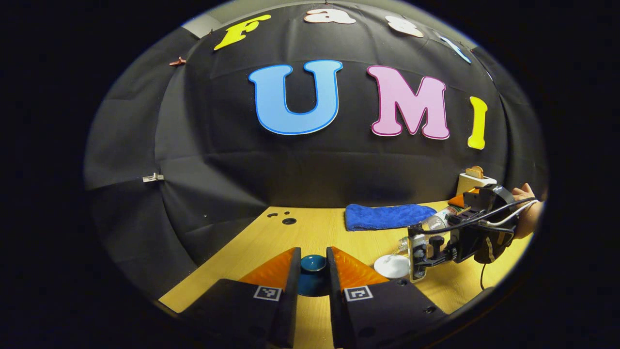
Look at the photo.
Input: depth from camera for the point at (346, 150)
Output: 51.1 cm.
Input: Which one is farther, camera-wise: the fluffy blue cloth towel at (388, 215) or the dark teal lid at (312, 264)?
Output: The fluffy blue cloth towel.
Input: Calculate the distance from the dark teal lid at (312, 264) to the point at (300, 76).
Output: 55.5 cm.
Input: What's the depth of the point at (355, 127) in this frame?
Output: 47.5 cm.
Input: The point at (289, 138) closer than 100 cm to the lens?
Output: Yes.
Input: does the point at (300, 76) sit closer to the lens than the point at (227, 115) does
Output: Yes.
